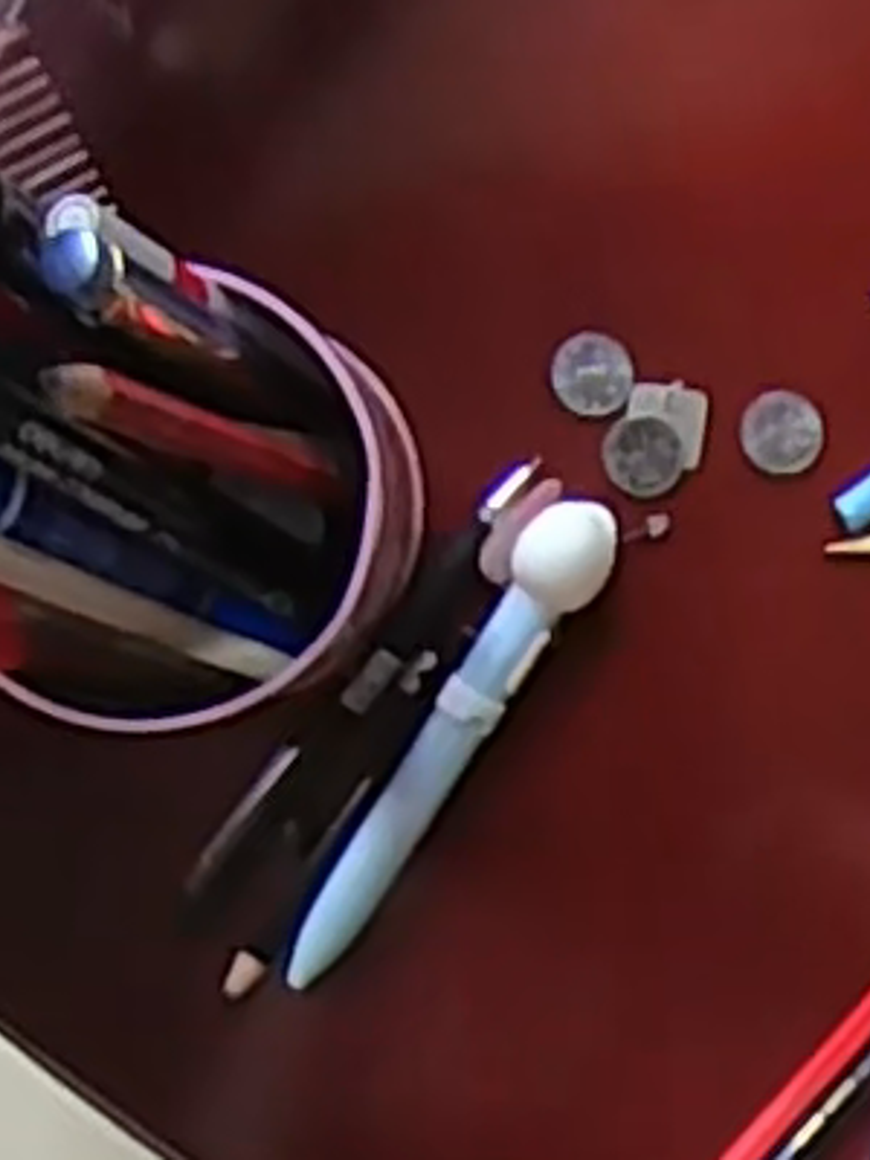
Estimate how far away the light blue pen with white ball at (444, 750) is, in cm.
41.3
